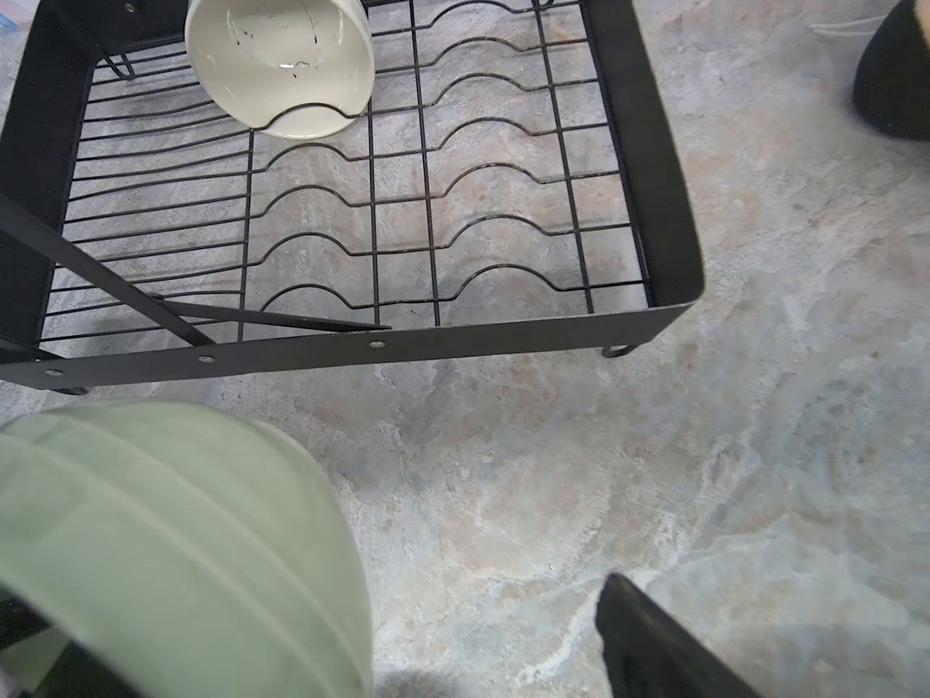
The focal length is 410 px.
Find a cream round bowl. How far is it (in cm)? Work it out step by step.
Location: (284, 55)
Edge pixels: (191, 65), (374, 65)
Size in the image = 374 - 191 = 183 px
Physical size ≈ 11.8 cm
Distance = focal length * physical size / size in the image = 410 * 11.8 / 183 = 26.4 cm
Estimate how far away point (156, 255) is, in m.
0.321
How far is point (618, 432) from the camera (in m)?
0.251
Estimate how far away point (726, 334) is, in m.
0.258
